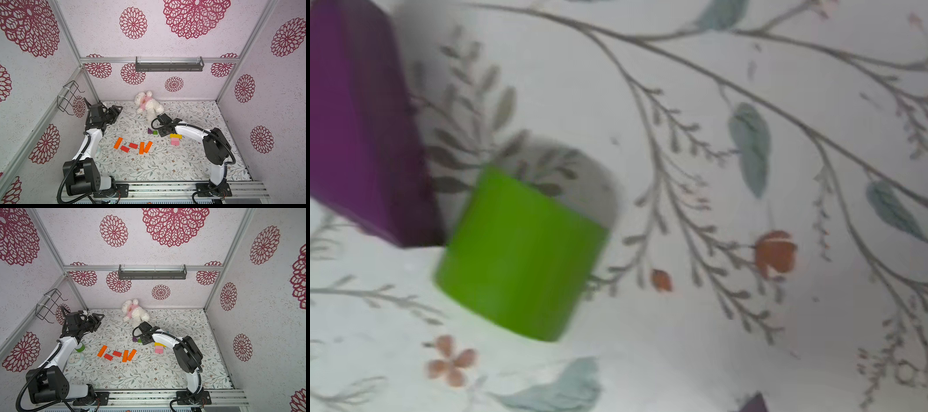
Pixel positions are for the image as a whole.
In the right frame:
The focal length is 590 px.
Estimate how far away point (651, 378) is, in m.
0.155
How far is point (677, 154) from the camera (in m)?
0.155
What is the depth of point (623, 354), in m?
0.154
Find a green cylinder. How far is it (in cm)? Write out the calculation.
Pixel: (520, 251)
Edge pixels: (455, 228), (586, 286)
Size in pixels = sqrt((586 - 455)^2 + (286 - 228)^2) = 143 px
Actual size ≈ 3.3 cm
Depth = focal length * actual size / size in pixels = 590 * 3.3 / 143 = 13.6 cm
